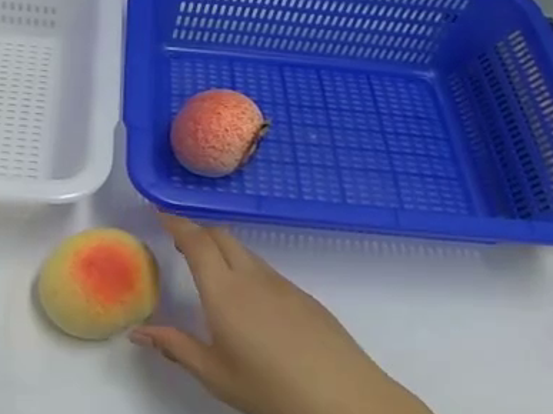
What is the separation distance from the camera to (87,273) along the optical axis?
409 mm

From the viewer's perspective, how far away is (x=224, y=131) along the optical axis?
49.1 centimetres

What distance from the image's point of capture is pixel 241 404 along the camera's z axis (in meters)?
0.367

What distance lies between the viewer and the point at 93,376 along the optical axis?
455 mm

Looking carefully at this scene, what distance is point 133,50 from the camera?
465 millimetres

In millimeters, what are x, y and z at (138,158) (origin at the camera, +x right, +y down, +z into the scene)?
(-87, -32, 424)

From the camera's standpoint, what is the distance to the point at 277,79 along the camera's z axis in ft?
2.026

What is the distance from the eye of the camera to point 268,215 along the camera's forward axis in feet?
1.419

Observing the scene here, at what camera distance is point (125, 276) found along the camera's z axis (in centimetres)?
41.6

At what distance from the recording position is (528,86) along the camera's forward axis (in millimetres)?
606
